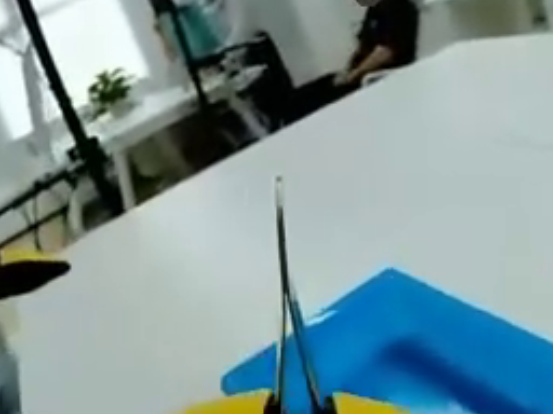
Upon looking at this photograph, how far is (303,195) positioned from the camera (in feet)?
1.847

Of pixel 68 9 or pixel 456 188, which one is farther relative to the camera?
pixel 68 9

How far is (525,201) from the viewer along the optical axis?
0.361m

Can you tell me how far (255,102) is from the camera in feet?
8.097

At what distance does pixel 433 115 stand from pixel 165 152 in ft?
8.161

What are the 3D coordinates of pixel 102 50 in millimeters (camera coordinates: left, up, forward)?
(1591, 1391, 3733)

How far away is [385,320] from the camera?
10.50 inches

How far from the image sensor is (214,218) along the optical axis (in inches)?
23.45

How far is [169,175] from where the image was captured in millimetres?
2976

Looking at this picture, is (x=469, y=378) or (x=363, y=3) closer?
(x=469, y=378)

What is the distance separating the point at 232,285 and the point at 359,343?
0.612 feet

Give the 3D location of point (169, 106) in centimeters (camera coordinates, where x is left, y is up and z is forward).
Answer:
(52.5, 48.4, 213.9)

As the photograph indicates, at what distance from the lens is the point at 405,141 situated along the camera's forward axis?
599 millimetres

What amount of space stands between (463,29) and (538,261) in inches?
129.16

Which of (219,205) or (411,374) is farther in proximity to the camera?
(219,205)

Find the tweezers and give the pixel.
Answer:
(284, 279)

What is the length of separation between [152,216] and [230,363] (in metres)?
0.423

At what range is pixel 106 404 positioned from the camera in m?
0.320
